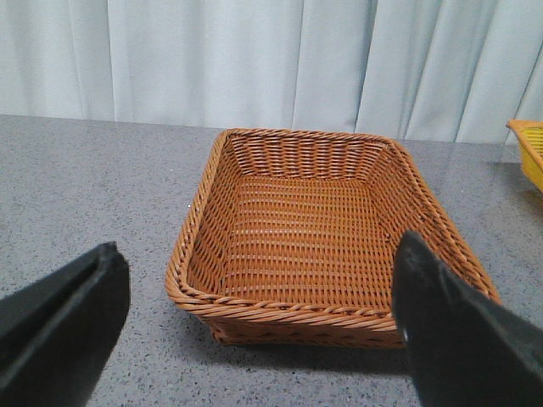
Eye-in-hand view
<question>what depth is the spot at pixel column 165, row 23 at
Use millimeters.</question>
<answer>about 660 millimeters</answer>
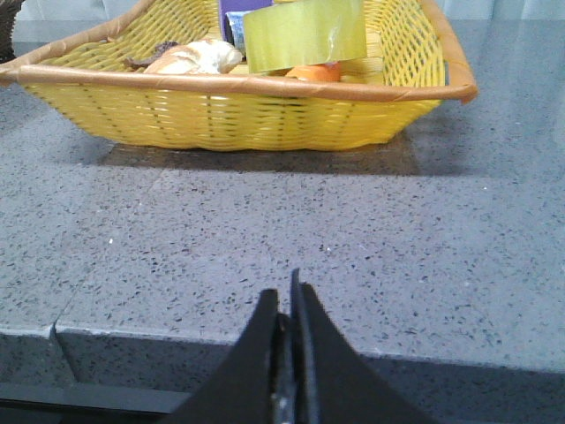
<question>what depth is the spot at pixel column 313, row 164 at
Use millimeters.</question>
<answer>about 302 millimeters</answer>
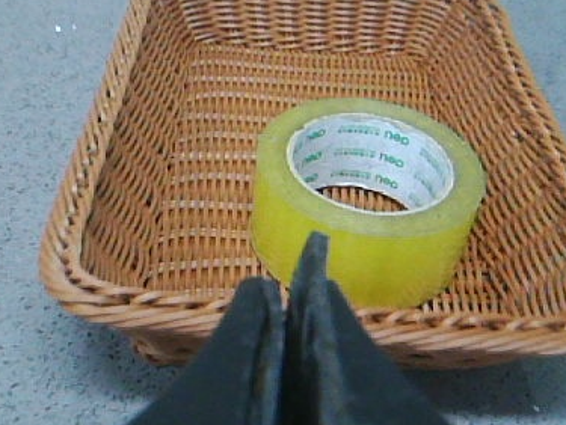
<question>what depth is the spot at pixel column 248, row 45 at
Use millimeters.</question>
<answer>about 535 millimeters</answer>
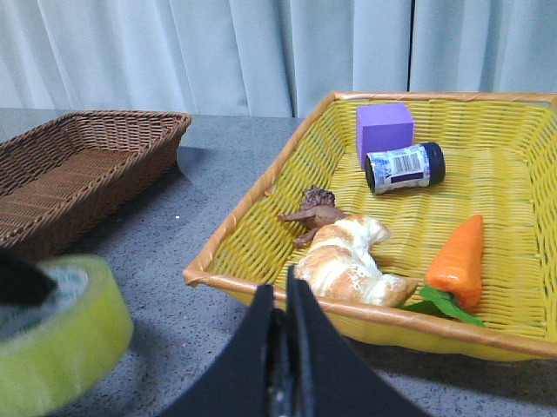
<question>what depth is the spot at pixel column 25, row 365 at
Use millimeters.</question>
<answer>about 231 millimeters</answer>
